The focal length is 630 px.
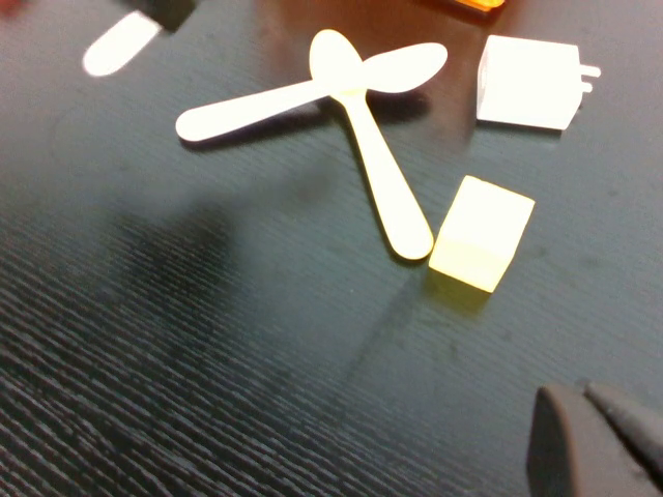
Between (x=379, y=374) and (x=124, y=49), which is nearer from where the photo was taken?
(x=379, y=374)

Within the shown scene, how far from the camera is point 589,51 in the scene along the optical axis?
1.355 feet

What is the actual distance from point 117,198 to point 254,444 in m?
0.15

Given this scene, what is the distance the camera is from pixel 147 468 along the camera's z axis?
0.884 feet

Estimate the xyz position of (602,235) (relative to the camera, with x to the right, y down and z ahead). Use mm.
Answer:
(146, -14, 340)

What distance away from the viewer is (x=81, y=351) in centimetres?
29.4

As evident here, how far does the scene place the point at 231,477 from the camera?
0.883ft

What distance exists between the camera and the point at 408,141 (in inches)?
14.48

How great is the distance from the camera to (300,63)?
396 mm

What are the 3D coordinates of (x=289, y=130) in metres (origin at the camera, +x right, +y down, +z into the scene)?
(-0.023, -0.077, 0.367)

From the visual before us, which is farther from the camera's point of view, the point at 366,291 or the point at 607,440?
the point at 366,291

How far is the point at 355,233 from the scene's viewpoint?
0.33 m

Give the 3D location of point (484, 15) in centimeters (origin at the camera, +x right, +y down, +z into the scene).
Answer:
(10.4, -16.7, 42.7)

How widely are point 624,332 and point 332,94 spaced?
0.678 feet

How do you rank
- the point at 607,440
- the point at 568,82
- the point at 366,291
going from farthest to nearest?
1. the point at 568,82
2. the point at 366,291
3. the point at 607,440

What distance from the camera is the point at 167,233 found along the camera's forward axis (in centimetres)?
32.8

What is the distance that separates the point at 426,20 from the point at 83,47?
0.22 m

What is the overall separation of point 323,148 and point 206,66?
9.5 cm

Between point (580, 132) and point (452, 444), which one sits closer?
point (452, 444)

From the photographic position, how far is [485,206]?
0.30 meters

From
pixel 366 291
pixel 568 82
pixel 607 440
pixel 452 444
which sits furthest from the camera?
pixel 568 82

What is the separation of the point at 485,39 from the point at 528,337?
211 millimetres

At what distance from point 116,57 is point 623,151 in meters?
0.31
